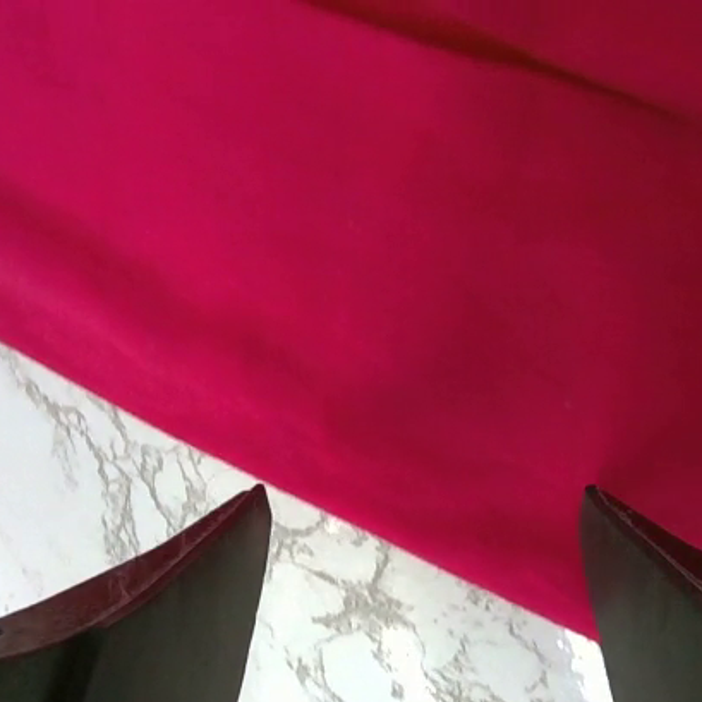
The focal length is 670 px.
Within 22 mm, is the end effector aimed at the red cloth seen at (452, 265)?
Options: Yes | No
No
how far in front of the tool tip is the red cloth, along the approach
Options: 37 mm | 22 mm
37 mm
